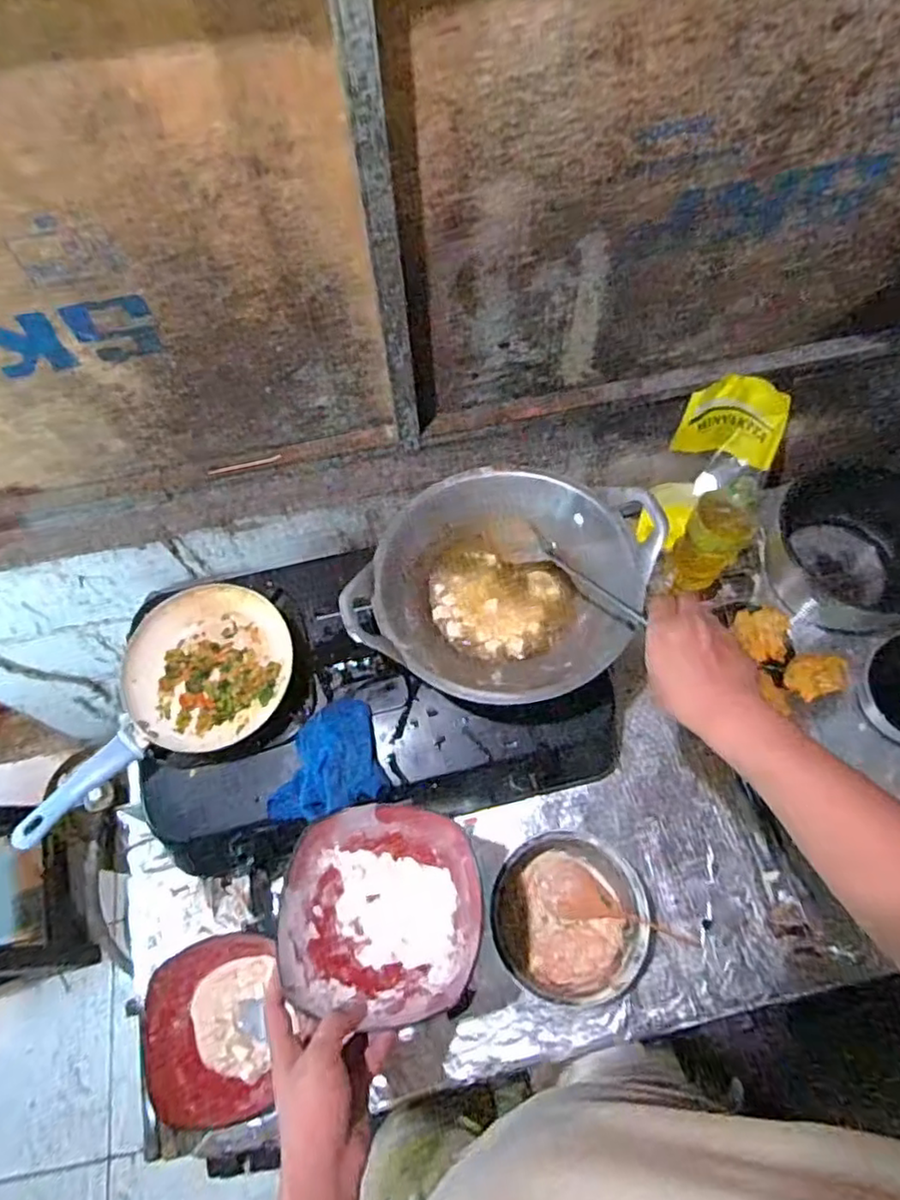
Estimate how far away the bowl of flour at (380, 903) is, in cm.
60.5
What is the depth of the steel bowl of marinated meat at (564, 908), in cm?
75.8
